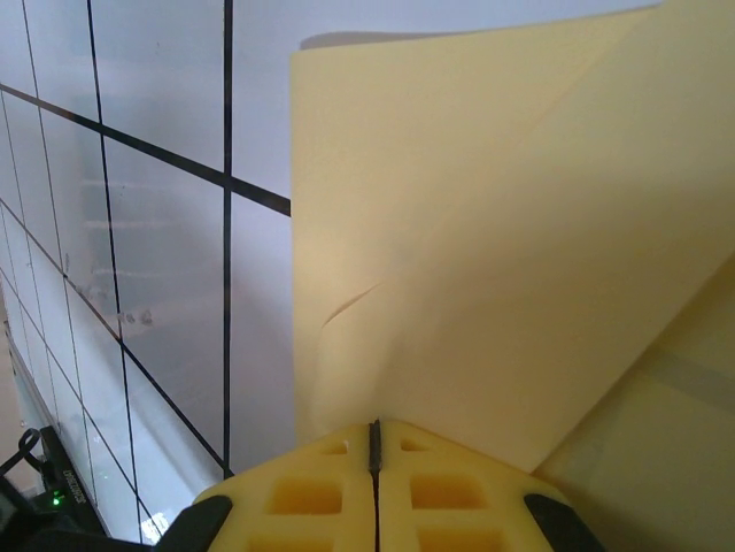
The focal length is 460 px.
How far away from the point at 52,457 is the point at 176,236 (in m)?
0.41

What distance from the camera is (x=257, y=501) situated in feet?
0.20

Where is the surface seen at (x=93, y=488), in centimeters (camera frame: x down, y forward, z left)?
(16.5, 35.8, 21.8)

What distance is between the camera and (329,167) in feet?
0.30

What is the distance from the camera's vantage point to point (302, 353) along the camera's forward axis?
110 mm

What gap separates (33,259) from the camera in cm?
34.2

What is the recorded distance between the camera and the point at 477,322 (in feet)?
0.24

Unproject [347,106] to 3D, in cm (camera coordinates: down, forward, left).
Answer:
(-3.3, 8.5, 0.4)

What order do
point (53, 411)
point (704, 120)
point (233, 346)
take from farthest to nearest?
point (53, 411)
point (233, 346)
point (704, 120)

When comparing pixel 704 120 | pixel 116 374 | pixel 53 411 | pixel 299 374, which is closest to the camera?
pixel 704 120

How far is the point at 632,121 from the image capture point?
5.3cm

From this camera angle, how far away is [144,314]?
18.9 cm

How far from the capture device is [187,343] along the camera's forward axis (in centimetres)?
16.1

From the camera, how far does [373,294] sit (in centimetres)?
8.9

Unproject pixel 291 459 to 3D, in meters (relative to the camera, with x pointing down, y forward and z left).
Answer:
(0.030, 0.075, 0.013)

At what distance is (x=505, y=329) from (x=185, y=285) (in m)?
0.12

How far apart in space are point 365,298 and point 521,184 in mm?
39

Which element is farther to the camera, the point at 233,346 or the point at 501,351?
the point at 233,346

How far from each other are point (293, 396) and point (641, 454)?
81 millimetres

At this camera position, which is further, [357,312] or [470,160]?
[357,312]

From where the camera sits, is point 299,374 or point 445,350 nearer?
point 445,350

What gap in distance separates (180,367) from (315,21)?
13.2 cm

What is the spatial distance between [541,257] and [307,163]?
0.175 ft
